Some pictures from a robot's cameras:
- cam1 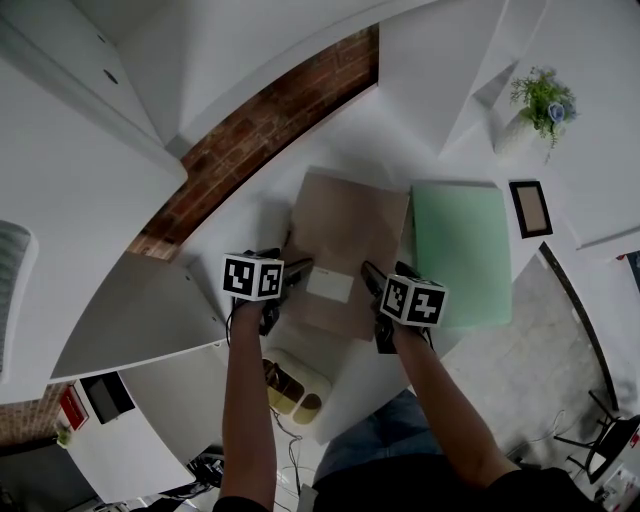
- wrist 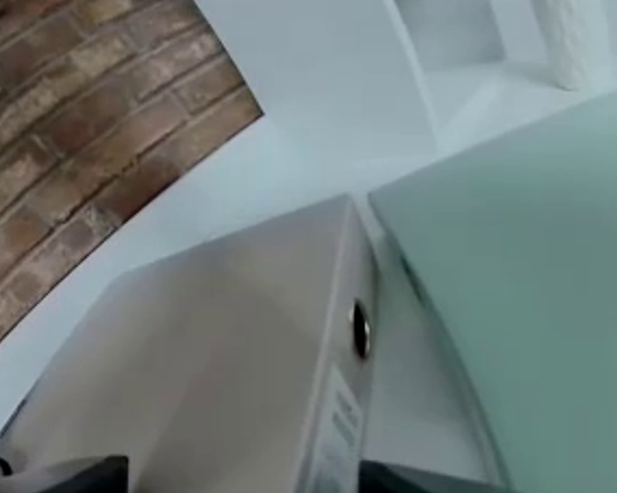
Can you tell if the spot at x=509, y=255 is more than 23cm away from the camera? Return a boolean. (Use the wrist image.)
false
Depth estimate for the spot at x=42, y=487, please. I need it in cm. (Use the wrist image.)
4.1
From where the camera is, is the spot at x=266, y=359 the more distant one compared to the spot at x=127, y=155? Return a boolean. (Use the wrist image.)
false
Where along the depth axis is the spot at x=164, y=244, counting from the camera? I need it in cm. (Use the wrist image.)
36.2
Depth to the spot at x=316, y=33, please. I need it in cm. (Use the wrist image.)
31.2
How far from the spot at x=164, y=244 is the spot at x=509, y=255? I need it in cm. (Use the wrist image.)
34.0
